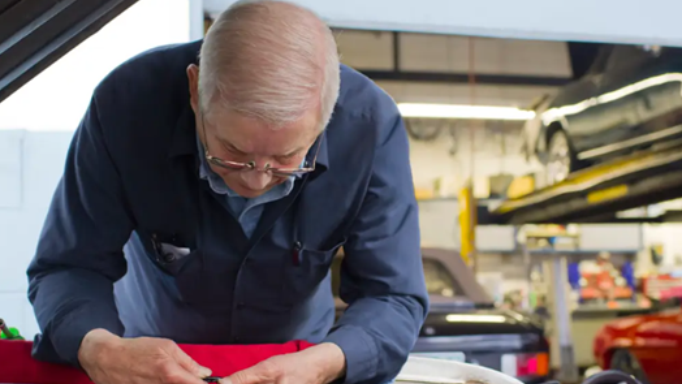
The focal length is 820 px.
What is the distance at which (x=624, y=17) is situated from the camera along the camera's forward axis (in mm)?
3447

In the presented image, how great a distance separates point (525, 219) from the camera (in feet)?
21.1

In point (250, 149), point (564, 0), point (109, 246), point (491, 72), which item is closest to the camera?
point (250, 149)

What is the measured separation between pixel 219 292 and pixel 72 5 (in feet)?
2.24

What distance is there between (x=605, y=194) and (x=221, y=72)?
4.27 m

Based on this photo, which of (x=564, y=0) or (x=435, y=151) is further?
(x=435, y=151)

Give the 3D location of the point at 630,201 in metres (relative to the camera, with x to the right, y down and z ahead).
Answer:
(1.78, 0.06, 5.02)

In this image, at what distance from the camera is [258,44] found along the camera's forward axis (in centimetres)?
113

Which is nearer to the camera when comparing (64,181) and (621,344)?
(64,181)

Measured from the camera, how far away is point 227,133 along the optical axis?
1.17 metres

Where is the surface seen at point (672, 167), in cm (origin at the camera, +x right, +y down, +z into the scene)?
(179, -13, 441)

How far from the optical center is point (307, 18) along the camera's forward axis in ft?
3.99

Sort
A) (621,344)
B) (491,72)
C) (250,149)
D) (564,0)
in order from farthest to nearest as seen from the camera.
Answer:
(491,72), (621,344), (564,0), (250,149)

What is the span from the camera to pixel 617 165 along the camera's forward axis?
15.4 feet

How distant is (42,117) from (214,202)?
1.56 metres

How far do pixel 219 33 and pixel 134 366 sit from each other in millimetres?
490

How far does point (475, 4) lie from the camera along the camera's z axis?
3.31 m

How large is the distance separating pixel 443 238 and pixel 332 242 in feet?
32.9

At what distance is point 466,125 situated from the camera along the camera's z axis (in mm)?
11853

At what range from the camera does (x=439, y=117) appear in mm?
11624

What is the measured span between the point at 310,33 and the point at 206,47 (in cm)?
16

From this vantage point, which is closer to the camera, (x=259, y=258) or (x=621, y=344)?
(x=259, y=258)

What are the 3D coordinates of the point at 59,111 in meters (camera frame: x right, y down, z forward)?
(-0.96, -0.28, 2.81)
